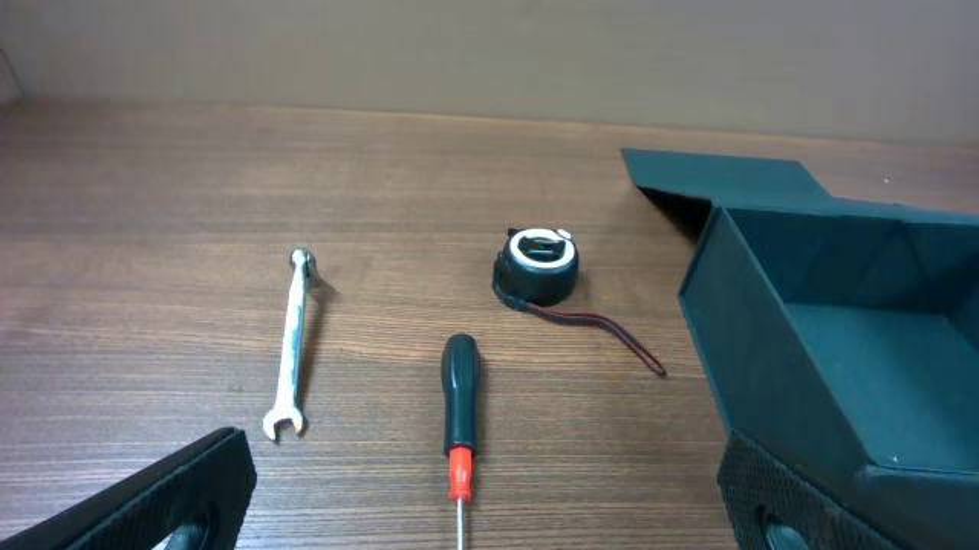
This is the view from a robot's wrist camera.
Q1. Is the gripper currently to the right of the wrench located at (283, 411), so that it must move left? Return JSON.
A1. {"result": true}

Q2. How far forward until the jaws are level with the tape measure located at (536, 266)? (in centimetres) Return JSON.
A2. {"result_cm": 22.4}

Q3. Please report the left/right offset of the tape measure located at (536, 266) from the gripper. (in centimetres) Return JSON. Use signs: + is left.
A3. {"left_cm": -3.1}

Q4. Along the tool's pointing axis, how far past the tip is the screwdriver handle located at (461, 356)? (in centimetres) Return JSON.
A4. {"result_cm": 16.4}

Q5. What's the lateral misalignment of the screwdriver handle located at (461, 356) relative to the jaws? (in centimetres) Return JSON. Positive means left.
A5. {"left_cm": 1.6}

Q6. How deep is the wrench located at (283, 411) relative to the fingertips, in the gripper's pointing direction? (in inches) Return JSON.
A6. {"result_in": 5.3}

